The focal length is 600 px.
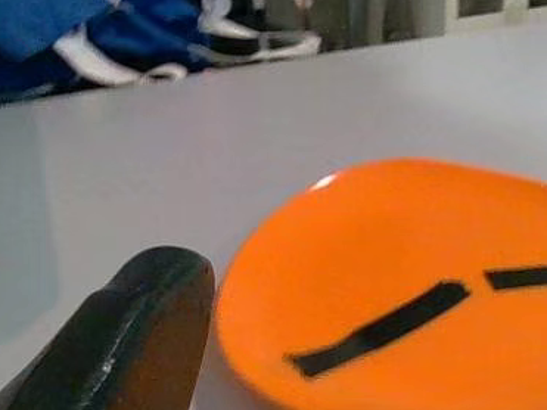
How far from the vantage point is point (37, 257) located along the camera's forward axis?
35.5 cm

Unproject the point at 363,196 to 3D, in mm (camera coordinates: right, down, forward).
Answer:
(54, -5, 353)

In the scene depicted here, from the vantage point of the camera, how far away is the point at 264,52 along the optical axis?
84.1 centimetres

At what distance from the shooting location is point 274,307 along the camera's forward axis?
266 mm

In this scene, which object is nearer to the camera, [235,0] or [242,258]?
[242,258]

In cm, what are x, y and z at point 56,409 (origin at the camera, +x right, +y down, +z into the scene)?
(-2.2, 2.1, 6.3)

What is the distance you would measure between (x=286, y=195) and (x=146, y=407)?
0.319m

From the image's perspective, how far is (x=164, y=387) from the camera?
0.082m

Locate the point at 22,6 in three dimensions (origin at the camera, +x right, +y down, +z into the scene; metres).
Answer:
(-0.277, -0.221, 0.721)

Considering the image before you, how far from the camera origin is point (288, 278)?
28.7cm

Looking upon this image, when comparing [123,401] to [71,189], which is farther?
[71,189]

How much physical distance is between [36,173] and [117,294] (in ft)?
1.382

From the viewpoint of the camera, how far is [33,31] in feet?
2.341

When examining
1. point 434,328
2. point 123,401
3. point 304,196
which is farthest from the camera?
point 304,196

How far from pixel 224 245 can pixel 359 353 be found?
0.412ft

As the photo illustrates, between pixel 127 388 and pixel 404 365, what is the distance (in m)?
0.180

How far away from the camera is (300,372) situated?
22.7 centimetres

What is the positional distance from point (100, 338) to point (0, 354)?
0.761 feet

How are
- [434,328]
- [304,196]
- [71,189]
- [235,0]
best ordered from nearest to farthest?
[434,328] → [304,196] → [71,189] → [235,0]

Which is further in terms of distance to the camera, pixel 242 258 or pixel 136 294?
pixel 242 258

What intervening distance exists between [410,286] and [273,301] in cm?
6.5

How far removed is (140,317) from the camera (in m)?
0.077

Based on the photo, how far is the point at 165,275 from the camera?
8.8cm
